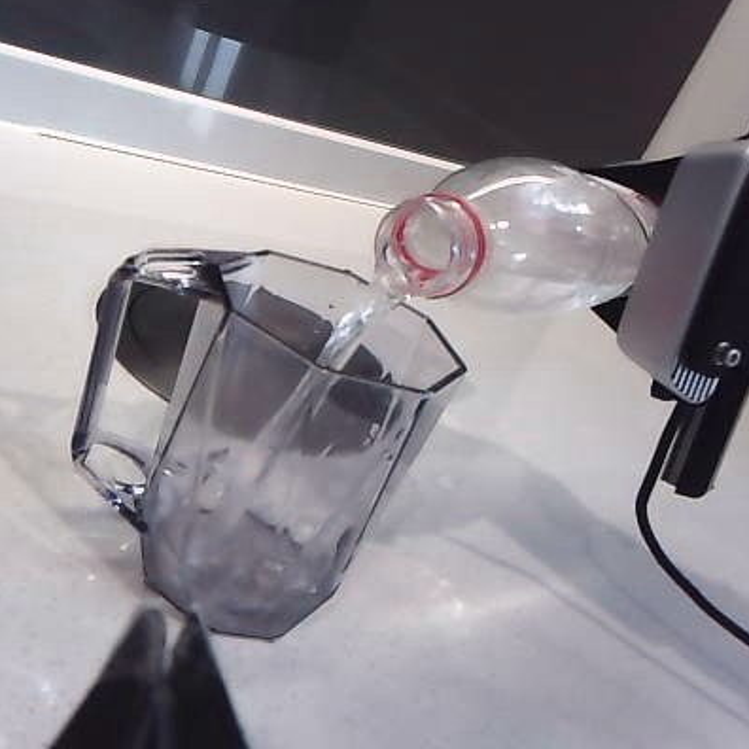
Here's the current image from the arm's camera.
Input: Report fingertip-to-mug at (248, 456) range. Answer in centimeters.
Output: The distance from the fingertips to the mug at (248, 456) is 15 centimeters.
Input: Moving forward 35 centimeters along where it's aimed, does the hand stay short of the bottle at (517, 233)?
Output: No.
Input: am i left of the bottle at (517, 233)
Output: Yes.
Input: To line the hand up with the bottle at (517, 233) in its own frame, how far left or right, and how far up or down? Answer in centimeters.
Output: In the gripper's own frame, pointing the fingers straight at the bottle at (517, 233) calls for a shift of 9 centimeters right and 4 centimeters down.
